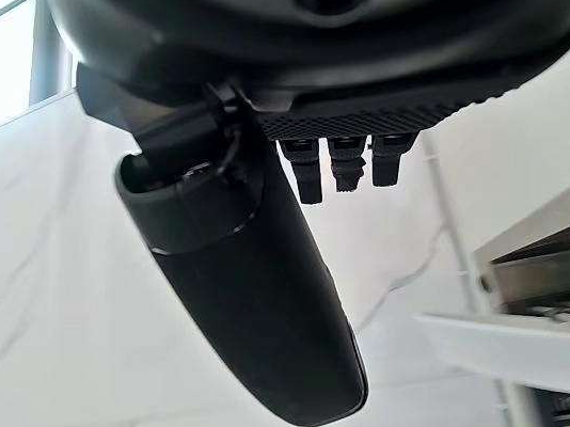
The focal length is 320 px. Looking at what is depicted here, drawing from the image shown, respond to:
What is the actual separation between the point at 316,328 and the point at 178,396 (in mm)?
694

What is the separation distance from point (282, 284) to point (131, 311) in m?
0.779

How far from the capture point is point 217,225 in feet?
0.200

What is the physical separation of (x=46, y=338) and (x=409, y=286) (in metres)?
0.860

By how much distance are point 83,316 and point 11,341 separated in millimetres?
249

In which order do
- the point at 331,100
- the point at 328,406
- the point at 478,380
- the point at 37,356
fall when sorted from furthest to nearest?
the point at 37,356 → the point at 478,380 → the point at 328,406 → the point at 331,100

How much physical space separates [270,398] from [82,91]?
82 mm

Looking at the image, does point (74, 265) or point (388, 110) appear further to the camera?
point (74, 265)

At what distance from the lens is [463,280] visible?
1.779 feet

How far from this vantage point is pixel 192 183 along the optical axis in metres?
0.058

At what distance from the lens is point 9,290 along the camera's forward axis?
0.896 meters

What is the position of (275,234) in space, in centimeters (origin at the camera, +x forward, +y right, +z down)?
(6.6, -0.2, 0.4)

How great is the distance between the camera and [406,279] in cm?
57.5

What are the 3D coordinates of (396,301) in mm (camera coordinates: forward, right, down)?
(571, 204, 161)

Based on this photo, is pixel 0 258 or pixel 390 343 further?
pixel 0 258

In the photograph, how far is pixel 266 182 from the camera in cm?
6.4

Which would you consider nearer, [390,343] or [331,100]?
[331,100]

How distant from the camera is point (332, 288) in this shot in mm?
83

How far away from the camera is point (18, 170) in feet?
3.291

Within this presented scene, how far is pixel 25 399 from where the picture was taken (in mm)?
784

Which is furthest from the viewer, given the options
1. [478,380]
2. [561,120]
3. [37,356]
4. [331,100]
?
[37,356]

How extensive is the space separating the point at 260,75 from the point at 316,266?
4.3 centimetres

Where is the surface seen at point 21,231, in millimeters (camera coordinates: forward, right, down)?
(936, -730, 51)
